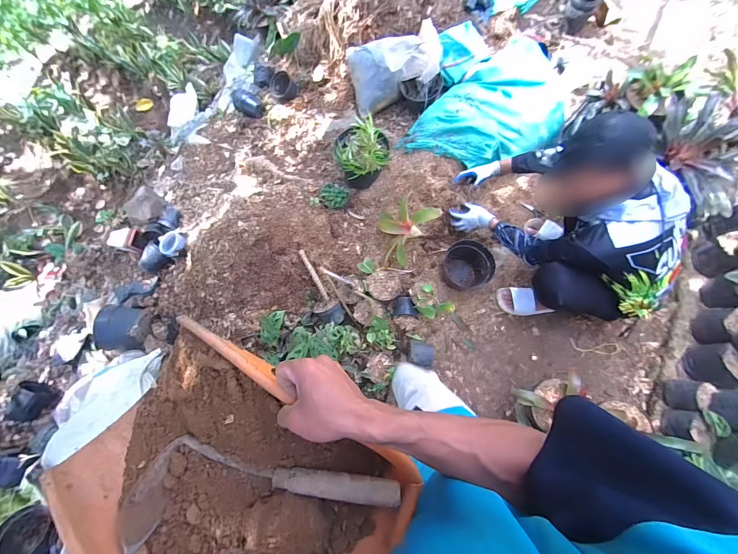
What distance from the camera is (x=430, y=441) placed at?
1.099 feet

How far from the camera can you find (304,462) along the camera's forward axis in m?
0.417

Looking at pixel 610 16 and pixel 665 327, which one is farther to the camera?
pixel 610 16

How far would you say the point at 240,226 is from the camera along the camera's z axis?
1366 mm

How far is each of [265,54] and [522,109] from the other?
164.8cm

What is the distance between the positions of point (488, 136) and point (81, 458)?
1.582 meters

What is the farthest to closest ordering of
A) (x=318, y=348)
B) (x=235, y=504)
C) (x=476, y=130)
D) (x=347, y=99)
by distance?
(x=347, y=99) > (x=476, y=130) > (x=318, y=348) > (x=235, y=504)

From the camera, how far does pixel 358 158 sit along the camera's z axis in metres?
1.478

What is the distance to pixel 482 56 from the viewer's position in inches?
66.30

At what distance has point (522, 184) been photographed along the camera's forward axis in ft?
5.328

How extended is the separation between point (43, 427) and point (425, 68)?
2.631m

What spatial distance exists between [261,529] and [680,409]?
149.5cm

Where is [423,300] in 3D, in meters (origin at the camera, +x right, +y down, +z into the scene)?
(0.236, 0.102, 1.353)

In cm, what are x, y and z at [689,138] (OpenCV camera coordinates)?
(131.8, -57.0, 128.9)

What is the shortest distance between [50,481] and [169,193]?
6.281 feet

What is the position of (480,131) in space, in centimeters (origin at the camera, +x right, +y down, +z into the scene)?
(49.5, -64.4, 138.7)

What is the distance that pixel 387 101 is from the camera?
1.739 meters

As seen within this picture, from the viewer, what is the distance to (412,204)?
1429 millimetres

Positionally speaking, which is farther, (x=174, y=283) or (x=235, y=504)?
(x=174, y=283)

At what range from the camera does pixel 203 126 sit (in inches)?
82.66

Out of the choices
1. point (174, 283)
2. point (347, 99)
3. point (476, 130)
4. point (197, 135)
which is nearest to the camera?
point (476, 130)

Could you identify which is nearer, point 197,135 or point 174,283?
point 174,283

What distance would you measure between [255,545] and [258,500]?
0.149 ft
